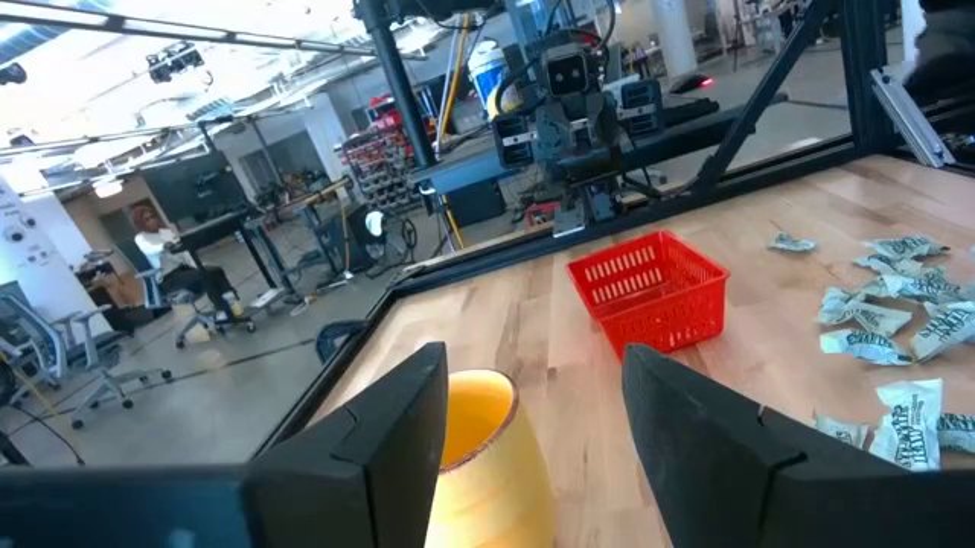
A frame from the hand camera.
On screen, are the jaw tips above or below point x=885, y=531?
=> above
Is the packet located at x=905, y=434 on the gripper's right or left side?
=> right
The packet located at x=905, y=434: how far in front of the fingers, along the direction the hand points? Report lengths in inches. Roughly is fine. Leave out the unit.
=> 4
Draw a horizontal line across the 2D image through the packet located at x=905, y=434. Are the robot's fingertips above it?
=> yes
